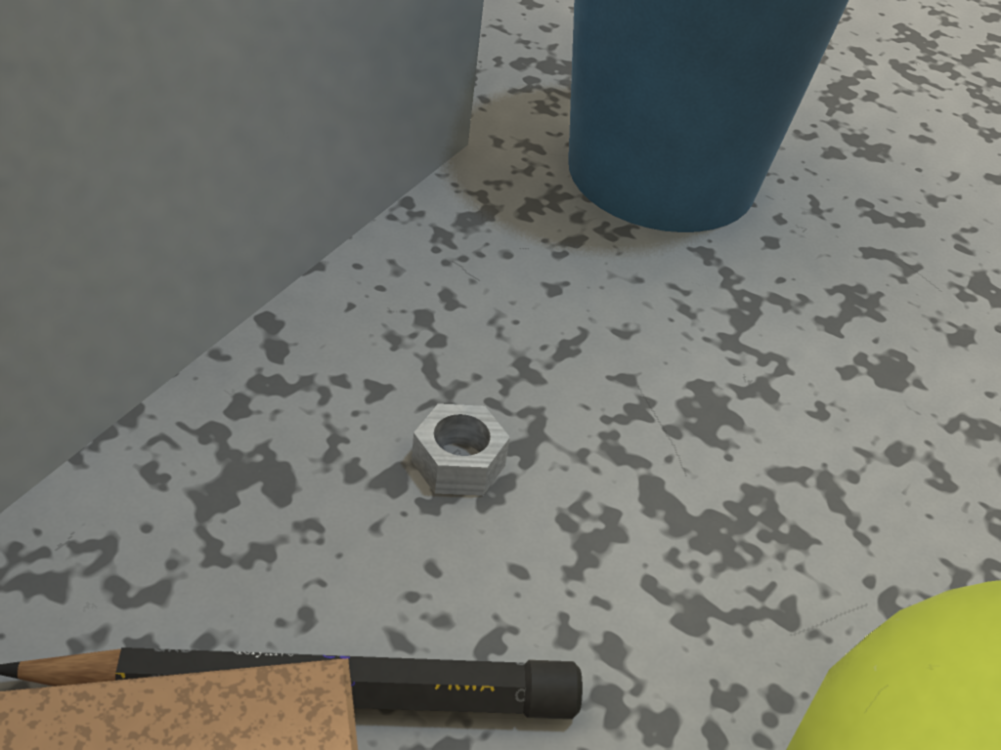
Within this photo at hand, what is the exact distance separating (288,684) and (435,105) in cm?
18.4

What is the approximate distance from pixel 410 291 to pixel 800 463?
93 millimetres

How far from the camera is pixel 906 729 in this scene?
14.3 cm

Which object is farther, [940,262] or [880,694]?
[940,262]

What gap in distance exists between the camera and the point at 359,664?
19.5 cm

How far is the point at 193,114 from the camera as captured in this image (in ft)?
0.711

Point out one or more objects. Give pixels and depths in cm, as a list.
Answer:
- pencil (369,678): 19.4 cm

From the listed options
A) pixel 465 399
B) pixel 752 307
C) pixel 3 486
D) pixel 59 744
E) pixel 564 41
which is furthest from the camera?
pixel 564 41

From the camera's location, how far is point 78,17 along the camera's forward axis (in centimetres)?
18.3

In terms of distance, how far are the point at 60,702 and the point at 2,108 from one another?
0.089m

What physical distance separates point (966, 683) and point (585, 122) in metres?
0.184

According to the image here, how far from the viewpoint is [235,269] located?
0.251 metres

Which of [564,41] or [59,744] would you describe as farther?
[564,41]

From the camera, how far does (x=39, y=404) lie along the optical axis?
0.215 meters

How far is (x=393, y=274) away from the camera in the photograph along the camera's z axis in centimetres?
27.9

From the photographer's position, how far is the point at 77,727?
134mm

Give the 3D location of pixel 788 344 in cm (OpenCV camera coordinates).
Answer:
(6.5, -0.7, 27.7)

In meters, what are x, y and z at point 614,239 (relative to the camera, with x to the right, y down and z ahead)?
(0.028, -0.033, 0.298)
